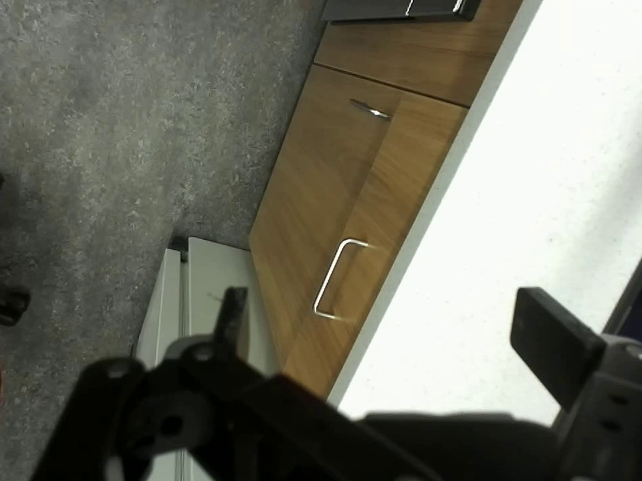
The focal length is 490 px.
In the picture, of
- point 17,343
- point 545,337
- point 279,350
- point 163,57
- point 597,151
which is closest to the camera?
point 545,337

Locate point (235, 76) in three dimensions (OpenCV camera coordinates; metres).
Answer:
(-0.210, -0.401, 1.184)

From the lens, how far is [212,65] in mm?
1162

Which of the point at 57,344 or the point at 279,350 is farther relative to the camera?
the point at 57,344

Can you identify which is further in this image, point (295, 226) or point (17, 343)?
point (17, 343)

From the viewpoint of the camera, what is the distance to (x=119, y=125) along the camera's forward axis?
116.7 centimetres

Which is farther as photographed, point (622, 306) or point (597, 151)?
point (622, 306)

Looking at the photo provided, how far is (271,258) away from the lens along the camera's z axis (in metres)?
0.98

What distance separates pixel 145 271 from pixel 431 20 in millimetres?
1030

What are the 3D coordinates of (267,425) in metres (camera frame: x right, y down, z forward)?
(-0.009, 0.032, 0.085)

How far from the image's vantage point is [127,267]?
131.7 cm

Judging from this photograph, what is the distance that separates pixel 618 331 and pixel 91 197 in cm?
115.2

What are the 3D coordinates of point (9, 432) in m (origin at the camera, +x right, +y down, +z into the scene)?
(-0.961, 0.595, 1.446)

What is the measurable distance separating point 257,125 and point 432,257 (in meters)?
0.87

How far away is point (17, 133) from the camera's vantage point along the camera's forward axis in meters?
1.12

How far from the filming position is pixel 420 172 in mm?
503

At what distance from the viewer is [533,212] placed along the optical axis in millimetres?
468

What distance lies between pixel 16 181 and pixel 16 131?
12.4 cm

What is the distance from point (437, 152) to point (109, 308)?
1.16 metres

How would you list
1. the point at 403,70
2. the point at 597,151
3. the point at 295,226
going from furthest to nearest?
the point at 295,226 → the point at 403,70 → the point at 597,151

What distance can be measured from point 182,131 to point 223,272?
1.216 ft

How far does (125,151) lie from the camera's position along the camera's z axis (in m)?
1.20

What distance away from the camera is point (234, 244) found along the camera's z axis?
135.9 cm
